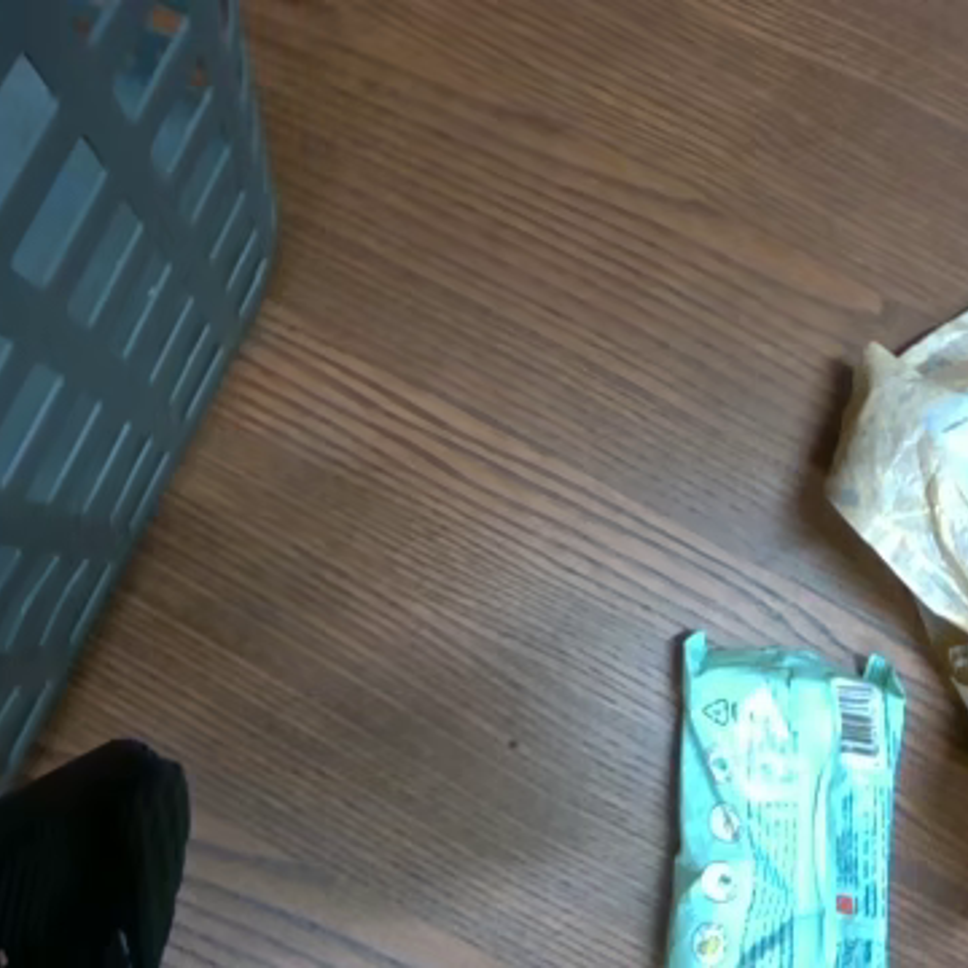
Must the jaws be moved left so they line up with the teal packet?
No
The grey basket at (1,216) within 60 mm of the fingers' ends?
No
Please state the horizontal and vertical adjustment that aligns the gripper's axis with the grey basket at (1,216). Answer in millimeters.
95 mm left and 50 mm up
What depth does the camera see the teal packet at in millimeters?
About 295 mm
